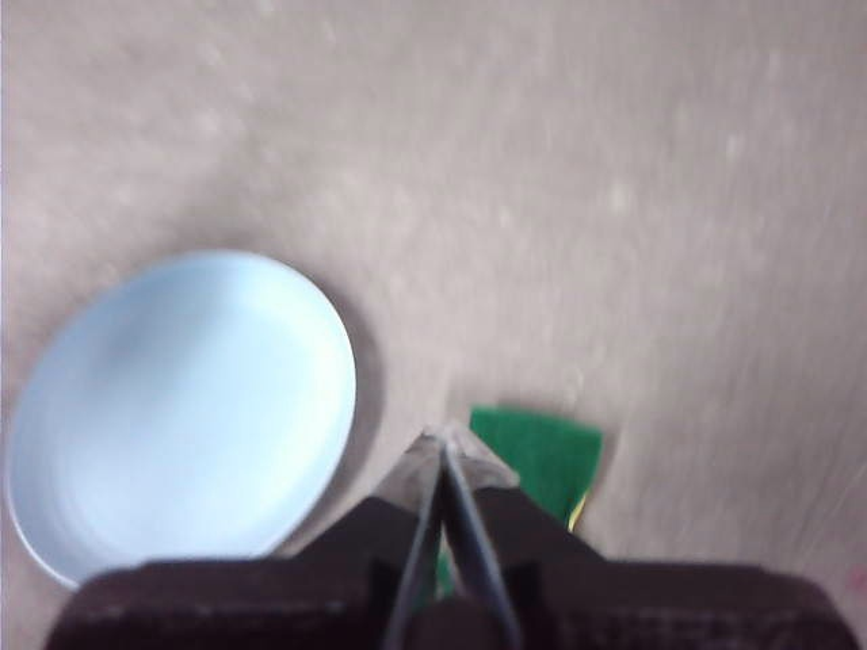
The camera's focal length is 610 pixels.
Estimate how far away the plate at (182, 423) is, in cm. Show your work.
Real span ~ 19.3 cm
Opposite edges: (11, 438), (353, 384)
Span in pixels = sqrt((353 - 11)**2 + (438 - 384)**2) = 346 px
Depth = focal length * real span / span in pixels = 610 * 19.3 / 346 = 34.0 cm
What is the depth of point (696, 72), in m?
0.447
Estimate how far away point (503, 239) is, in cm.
39.9
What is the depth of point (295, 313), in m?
0.374
